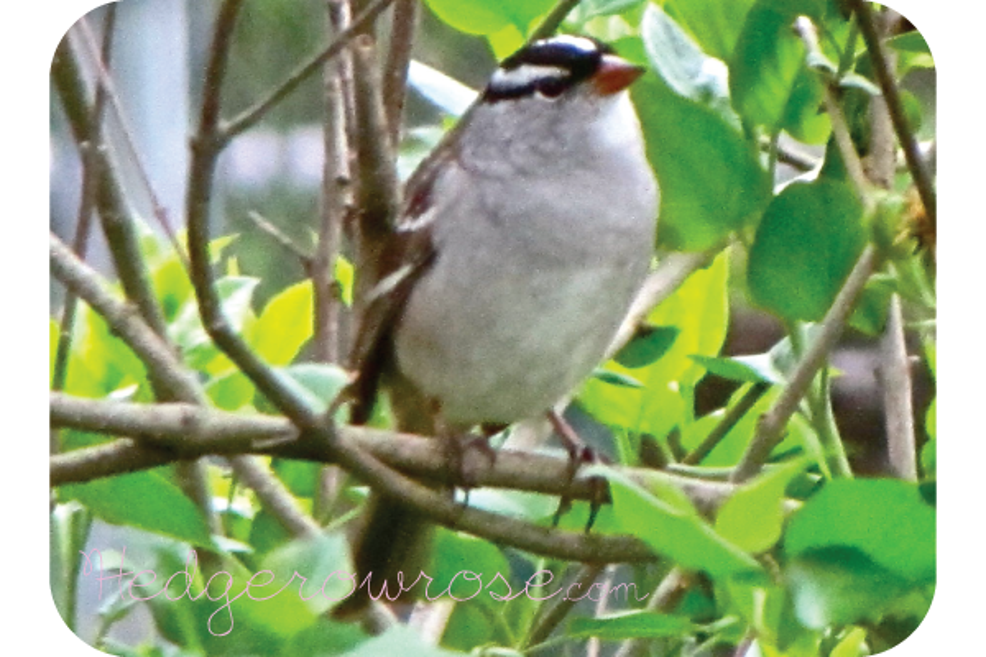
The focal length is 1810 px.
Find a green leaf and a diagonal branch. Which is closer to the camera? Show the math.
Green leaf: pixel (674, 363), depth ≈ 43.7 cm
Diagonal branch: pixel (104, 184), depth ≈ 39.4 cm
Compare the depths: 39.4 < 43.7
Closer: diagonal branch
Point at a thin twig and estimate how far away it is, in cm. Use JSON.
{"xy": [285, 441], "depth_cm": 37.6}
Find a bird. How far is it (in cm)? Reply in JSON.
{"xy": [506, 266], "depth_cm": 44.2}
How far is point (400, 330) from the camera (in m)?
0.459
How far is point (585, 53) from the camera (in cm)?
43.4
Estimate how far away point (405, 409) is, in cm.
45.5
